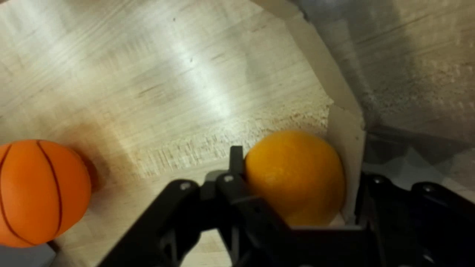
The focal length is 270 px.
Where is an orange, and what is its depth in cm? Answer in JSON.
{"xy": [294, 168], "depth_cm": 12.4}
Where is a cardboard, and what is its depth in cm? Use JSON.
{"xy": [345, 130], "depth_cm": 13.6}
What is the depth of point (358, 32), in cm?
14.0
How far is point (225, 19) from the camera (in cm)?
16.4
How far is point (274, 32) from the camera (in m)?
0.156
